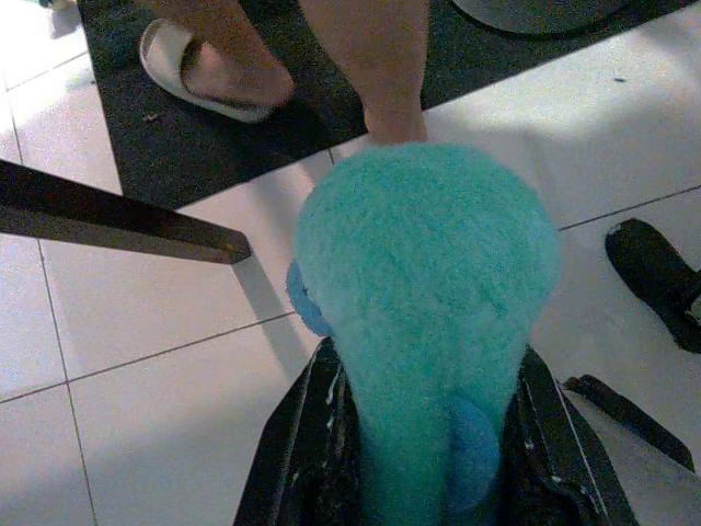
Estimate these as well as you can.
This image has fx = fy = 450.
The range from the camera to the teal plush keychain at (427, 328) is 6.7 centimetres.
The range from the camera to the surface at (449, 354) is 6.7 centimetres.
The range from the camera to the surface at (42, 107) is 85.1 centimetres.
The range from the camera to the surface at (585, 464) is 6.7 centimetres.
